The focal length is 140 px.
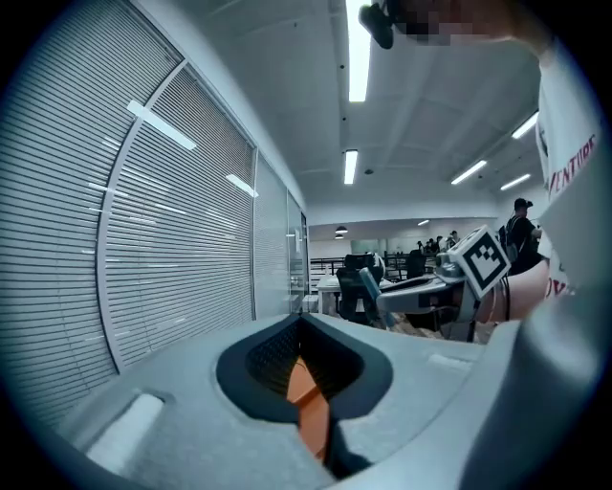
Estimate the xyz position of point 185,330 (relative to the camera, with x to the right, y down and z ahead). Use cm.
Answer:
(-63.4, 46.2, 56.6)

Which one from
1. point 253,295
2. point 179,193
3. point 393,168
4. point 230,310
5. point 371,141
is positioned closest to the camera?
point 179,193

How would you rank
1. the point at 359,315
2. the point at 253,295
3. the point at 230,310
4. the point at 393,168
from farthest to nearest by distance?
the point at 393,168 > the point at 359,315 > the point at 253,295 > the point at 230,310

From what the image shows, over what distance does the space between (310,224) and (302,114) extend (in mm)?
2914

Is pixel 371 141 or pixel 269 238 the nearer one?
pixel 269 238

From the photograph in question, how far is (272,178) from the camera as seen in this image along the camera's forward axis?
1869mm

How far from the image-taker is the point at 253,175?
4.531 ft

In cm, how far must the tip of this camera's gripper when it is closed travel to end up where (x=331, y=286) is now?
174.6

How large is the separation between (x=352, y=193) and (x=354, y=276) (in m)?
3.365

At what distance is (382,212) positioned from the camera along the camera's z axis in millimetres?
4048

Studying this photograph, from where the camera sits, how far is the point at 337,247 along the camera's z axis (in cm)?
552.0

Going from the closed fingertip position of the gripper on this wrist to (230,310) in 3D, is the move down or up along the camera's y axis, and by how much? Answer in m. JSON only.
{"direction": "down", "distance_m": 0.449}

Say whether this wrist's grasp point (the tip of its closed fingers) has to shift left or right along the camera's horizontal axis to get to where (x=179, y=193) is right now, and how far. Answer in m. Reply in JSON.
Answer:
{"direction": "left", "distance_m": 0.679}

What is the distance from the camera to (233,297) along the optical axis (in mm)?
1016

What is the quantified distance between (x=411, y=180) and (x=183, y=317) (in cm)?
563.9

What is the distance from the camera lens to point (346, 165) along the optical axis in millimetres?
2501

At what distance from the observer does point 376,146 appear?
2.827m

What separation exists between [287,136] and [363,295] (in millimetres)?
3057

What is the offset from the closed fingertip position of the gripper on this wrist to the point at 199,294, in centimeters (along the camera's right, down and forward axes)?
(-62.3, 24.3, 60.1)

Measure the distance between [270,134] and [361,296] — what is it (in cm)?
247.2

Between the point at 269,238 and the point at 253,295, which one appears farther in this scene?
the point at 269,238

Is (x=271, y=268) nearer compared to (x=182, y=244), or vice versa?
(x=182, y=244)

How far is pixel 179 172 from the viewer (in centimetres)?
59.2

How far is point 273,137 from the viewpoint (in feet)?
6.220

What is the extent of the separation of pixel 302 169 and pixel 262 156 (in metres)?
2.244

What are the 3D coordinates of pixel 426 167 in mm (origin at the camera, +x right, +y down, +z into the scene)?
(3605, -2238, 3228)

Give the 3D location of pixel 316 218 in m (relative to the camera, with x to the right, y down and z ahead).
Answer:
(0.344, -0.770, 4.400)
